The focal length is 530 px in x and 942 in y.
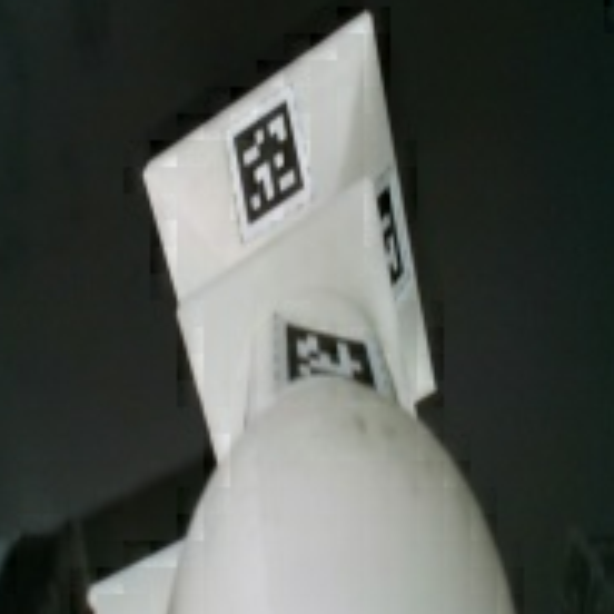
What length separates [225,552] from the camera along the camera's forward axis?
7.6cm

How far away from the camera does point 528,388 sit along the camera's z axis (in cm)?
22.5

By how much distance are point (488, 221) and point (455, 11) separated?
0.048 metres

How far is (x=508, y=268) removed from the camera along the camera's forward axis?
213 millimetres

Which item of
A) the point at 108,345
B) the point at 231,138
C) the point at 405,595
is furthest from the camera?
the point at 108,345

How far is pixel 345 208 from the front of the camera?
0.460ft

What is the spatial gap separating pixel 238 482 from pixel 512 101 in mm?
159

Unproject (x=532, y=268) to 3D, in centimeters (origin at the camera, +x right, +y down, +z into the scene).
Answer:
(9.0, -0.9, 21.4)

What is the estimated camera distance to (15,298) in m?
0.199

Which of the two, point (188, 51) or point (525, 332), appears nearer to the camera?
point (188, 51)

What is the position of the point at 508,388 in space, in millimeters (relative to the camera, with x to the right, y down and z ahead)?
(84, 19, 224)

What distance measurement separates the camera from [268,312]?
0.141 m

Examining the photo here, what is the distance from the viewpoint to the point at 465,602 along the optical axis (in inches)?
2.90

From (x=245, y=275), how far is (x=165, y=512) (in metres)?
0.107

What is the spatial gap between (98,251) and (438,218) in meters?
0.131

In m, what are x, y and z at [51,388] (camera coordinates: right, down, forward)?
(-0.101, 0.018, 0.207)

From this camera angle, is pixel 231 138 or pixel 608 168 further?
pixel 608 168

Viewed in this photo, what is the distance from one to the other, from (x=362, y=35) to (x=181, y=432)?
0.113 meters

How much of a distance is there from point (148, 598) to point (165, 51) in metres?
0.119

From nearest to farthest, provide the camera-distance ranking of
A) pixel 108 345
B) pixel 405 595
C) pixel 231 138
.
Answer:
pixel 405 595 < pixel 231 138 < pixel 108 345

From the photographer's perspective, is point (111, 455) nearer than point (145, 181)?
No

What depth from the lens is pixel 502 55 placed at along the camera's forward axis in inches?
7.72

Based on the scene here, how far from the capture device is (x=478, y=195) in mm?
206
